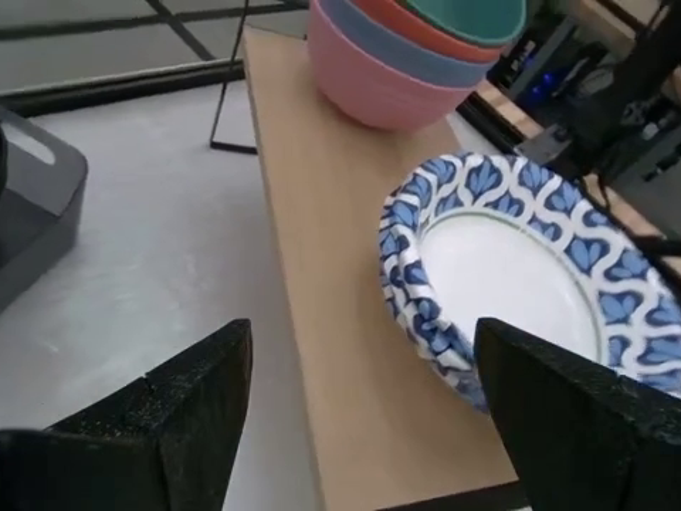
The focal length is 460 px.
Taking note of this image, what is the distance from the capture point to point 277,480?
0.35 metres

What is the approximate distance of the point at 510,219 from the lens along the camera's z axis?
31.3cm

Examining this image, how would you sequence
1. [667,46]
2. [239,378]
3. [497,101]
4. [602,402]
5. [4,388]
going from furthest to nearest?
[497,101]
[667,46]
[4,388]
[239,378]
[602,402]

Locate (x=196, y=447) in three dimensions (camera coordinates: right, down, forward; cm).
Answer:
(-2.2, 3.0, 7.0)

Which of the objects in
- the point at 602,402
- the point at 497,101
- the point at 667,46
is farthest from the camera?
the point at 497,101

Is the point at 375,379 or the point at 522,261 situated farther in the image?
the point at 522,261

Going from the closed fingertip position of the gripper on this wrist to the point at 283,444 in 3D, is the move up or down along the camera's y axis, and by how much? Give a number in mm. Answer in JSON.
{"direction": "down", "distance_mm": 131}

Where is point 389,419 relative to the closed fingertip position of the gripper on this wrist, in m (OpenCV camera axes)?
(0.020, 0.066, 0.131)

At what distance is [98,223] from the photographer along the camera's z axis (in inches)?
15.97

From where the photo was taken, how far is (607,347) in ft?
0.93

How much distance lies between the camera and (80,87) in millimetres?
469

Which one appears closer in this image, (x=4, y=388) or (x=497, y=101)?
(x=4, y=388)

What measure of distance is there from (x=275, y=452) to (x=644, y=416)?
0.34 m

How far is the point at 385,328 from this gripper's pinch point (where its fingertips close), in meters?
0.17

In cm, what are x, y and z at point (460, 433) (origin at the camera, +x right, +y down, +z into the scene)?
(6.5, 9.8, 25.3)

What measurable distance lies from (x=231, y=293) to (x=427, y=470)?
250 mm

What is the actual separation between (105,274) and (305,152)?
19.9cm

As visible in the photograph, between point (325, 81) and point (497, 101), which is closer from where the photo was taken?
point (325, 81)

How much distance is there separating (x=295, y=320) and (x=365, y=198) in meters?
0.12

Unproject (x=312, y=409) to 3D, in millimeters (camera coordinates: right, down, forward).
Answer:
(-14, 75, 223)

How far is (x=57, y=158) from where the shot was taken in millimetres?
331

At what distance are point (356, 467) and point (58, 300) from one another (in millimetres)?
275

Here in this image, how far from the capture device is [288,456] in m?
0.36

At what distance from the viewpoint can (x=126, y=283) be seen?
38.4 cm

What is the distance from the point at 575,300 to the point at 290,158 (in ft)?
0.71

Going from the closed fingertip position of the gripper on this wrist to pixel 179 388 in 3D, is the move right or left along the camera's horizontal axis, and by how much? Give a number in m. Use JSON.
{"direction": "left", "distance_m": 0.031}

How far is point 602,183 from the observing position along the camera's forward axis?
0.71 m
